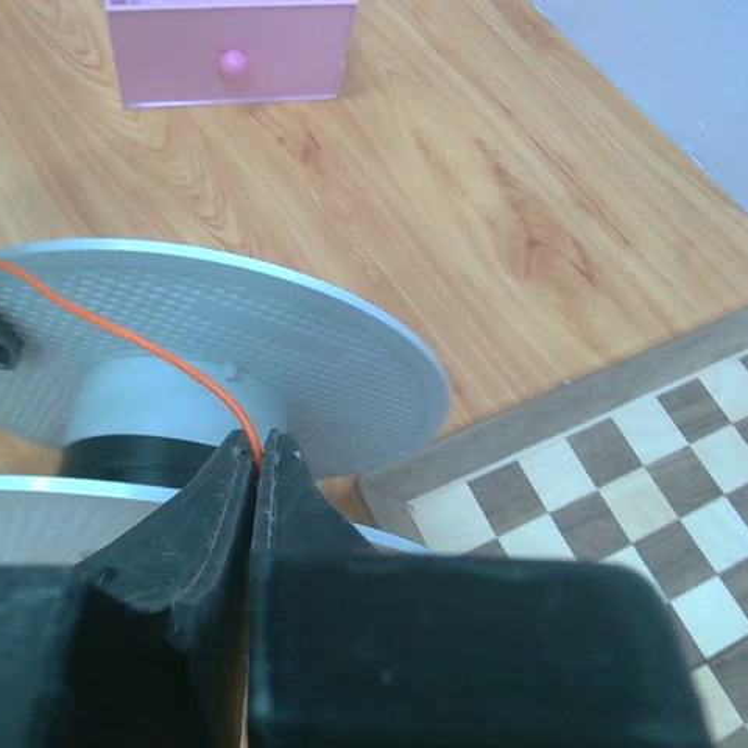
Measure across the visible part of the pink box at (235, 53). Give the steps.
Physical size ≈ 14.6 cm
Opposite edges: (114, 53), (345, 53)
Apparent size = 345 − 114 = 231 px
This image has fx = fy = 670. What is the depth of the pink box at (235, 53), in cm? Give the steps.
Distance = focal length × physical size / apparent size = 670 × 14.6 / 231 = 42.3 cm
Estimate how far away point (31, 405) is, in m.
0.239
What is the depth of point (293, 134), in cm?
45.0
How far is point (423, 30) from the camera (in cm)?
50.5
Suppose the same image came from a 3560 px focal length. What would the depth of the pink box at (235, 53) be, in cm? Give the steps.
Distance = focal length × physical size / apparent size = 3560 × 14.6 / 231 = 225.0 cm
